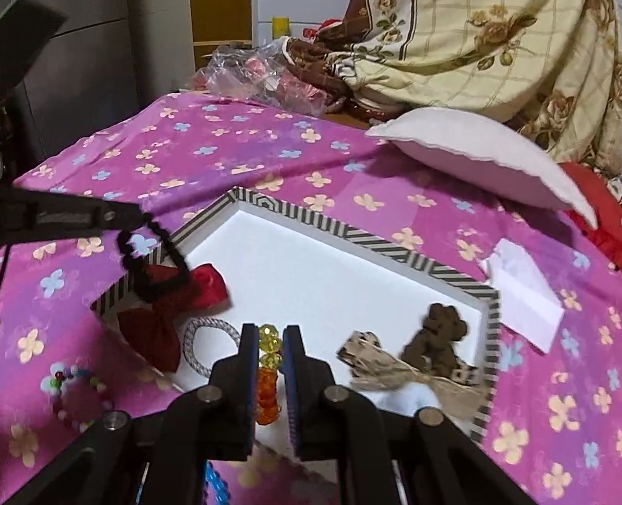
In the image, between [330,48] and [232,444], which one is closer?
[232,444]

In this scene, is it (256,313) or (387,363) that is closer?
(387,363)

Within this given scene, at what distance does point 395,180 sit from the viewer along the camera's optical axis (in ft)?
1.597

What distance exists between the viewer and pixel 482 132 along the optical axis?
1.369ft

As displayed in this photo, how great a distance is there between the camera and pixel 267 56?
0.814 m

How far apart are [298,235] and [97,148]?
509mm

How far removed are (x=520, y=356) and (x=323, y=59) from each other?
0.884 m

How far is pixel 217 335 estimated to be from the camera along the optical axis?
255 millimetres

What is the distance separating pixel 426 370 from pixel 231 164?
421mm

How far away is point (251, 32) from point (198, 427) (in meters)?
1.349

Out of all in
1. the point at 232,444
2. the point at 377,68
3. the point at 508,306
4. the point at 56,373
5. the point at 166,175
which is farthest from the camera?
the point at 377,68

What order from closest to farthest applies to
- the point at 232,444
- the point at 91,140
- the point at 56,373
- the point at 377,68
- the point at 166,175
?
the point at 232,444, the point at 56,373, the point at 166,175, the point at 91,140, the point at 377,68

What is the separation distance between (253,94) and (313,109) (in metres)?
0.194

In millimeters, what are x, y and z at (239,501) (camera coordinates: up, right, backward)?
(-175, -42, -158)

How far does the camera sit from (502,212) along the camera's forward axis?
43.6cm

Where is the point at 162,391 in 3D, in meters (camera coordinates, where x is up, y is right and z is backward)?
(-0.115, -0.118, -0.211)

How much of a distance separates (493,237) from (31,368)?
1.977 feet

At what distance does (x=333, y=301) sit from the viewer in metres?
0.295

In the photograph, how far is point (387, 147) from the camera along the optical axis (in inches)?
22.15

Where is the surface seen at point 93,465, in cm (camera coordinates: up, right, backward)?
(-4.4, -4.1, -3.9)

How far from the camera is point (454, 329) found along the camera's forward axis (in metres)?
0.236

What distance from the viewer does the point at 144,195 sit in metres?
0.374

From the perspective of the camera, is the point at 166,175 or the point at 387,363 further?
the point at 166,175
